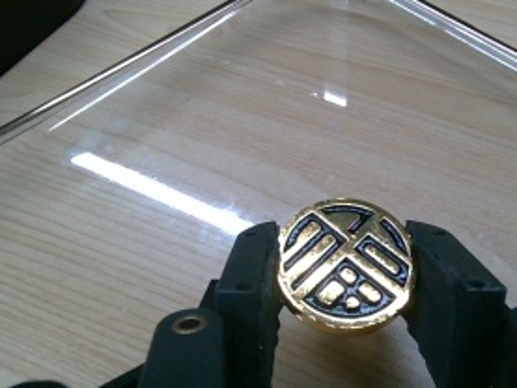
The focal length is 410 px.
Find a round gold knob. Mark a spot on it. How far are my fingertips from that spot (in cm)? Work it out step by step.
Where the fingertips would meet: at (337, 247), depth ≈ 11.2 cm
Round gold knob: at (346, 256), depth ≈ 8.4 cm
Ahead = object depth - fingertip depth = 8.4 - 11.2 = -2.8 cm
Right of the fingertips ≈ 0.0 cm
Down from the fingertips ≈ 0.0 cm
Straight-line distance = √(ahead² + right² + down²) = √((-2.8)² + 0.0² + 0.0²) = 2.8 cm
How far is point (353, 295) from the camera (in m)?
0.08
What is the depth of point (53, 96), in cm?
17.6
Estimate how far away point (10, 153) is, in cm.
16.0
